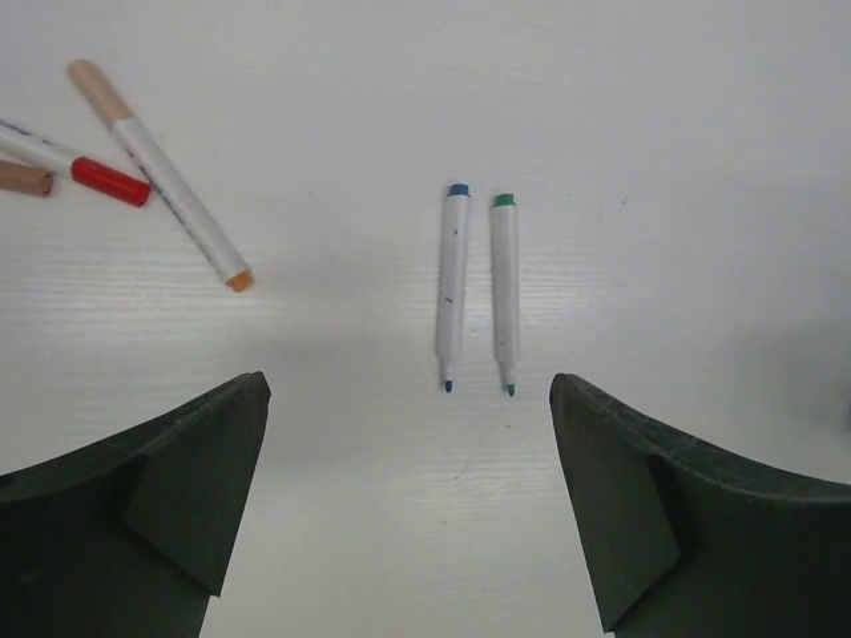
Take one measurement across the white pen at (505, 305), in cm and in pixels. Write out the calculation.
Actual span ≈ 10.8 cm
Endpoints: (503, 194), (507, 391)
Span in the image = √((507 − 503)² + (391 − 194)²) = 197 px
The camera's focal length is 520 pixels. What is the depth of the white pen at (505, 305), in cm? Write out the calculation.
Distance = focal length × actual span ÷ span in the image = 520 × 10.8 ÷ 197 = 28.5 cm
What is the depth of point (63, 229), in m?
0.237
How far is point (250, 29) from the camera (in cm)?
25.0
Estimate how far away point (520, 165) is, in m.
0.288
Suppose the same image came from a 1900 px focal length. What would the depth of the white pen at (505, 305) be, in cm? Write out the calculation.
Distance = focal length × actual span ÷ span in the image = 1900 × 10.8 ÷ 197 = 104.2 cm
